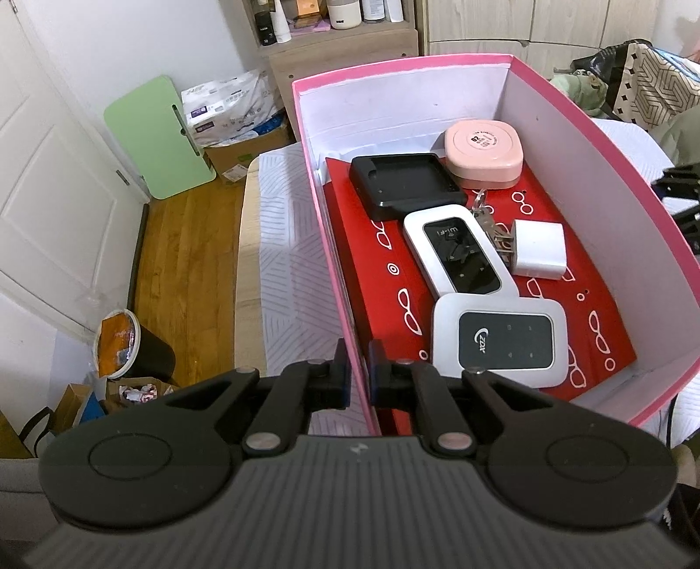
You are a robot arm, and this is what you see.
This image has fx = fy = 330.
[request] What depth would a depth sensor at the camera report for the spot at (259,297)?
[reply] 0.261 m.
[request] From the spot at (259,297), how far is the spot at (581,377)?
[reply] 0.257 m.
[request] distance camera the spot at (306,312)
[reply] 0.244 m.
